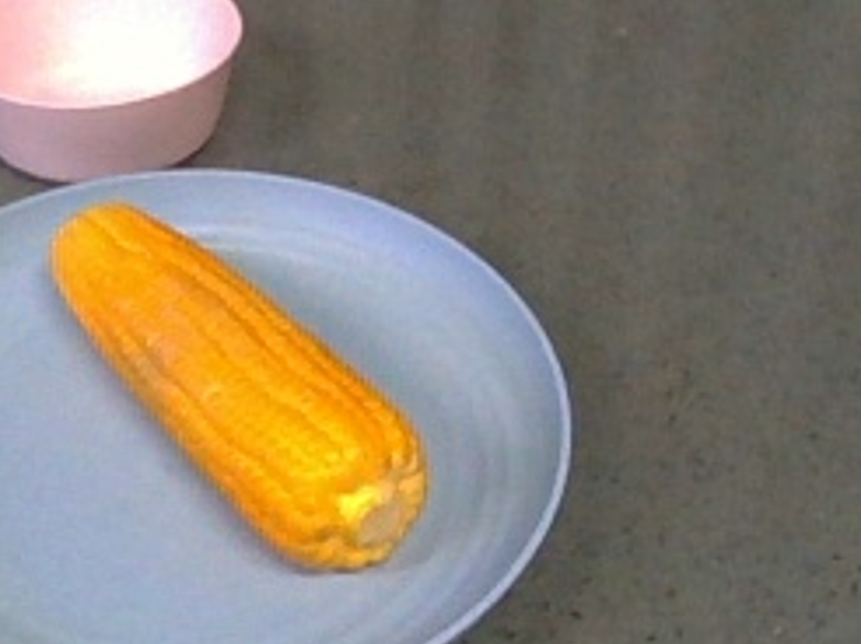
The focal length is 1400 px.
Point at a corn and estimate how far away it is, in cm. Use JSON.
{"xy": [320, 463], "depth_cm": 36.3}
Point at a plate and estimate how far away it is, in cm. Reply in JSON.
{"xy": [1, 516], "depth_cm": 40.0}
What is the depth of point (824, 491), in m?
0.411
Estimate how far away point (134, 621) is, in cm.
36.9
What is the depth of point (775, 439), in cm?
42.9
